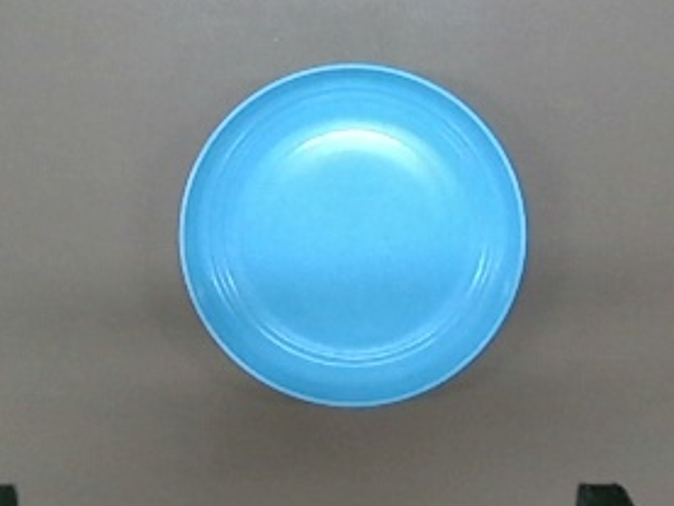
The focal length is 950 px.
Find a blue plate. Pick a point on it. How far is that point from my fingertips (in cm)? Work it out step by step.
Where the fingertips would meet: at (301, 505), depth ≈ 16.4 cm
Blue plate: at (349, 212), depth ≈ 55.6 cm
Ahead = object depth − fingertip depth = 55.6 − 16.4 = 39.2 cm
Right of the fingertips ≈ 0.4 cm
Down from the fingertips ≈ -2.5 cm
Straight-line distance = √(ahead² + right² + down²) = √(39.2² + 0.4² + (-2.5)²) = 39.3 cm
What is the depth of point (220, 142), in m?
0.54
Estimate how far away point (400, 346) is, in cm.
55.5
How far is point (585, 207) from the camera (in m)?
0.56
